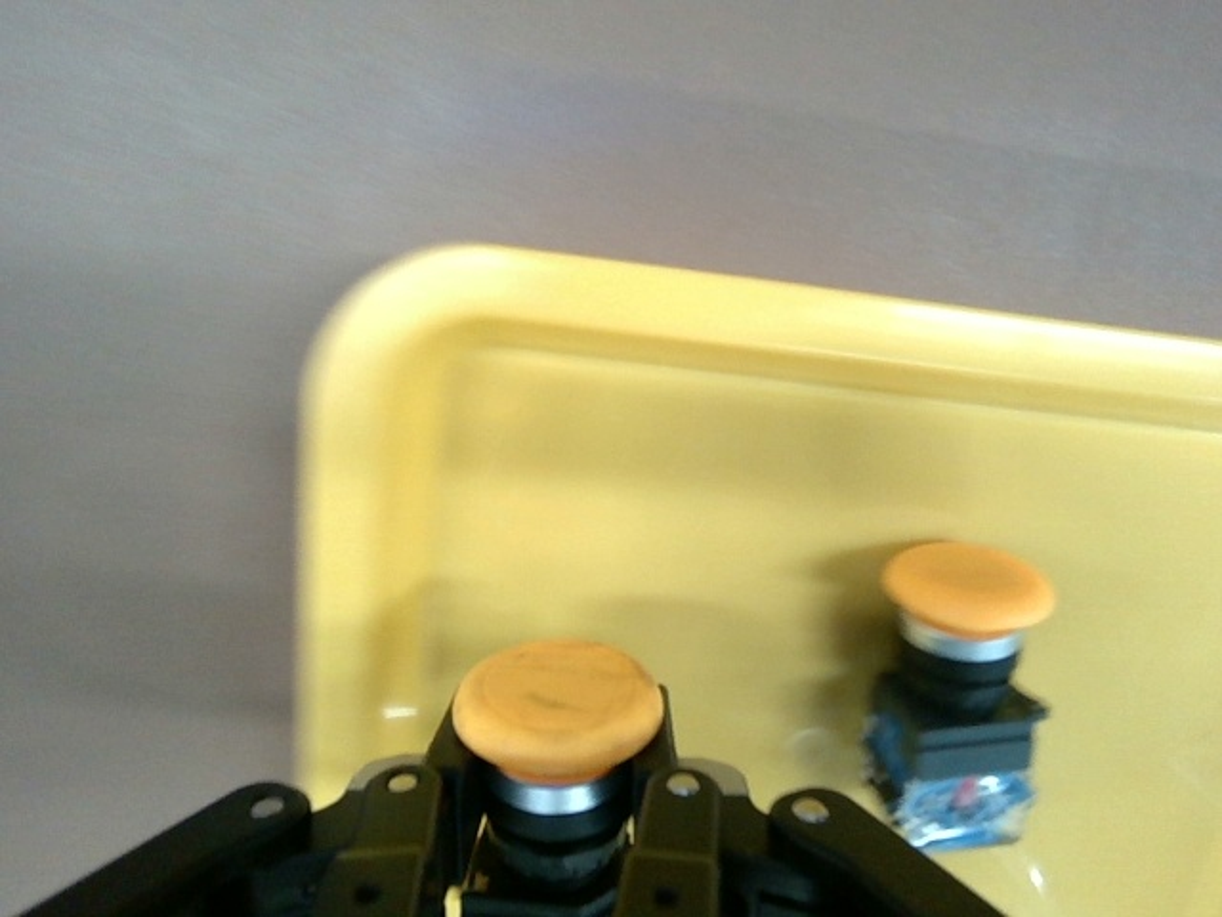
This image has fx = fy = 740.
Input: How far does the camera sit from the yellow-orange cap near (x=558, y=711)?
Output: 13.8 centimetres
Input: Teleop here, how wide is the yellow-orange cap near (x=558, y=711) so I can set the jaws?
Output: 3.9 centimetres
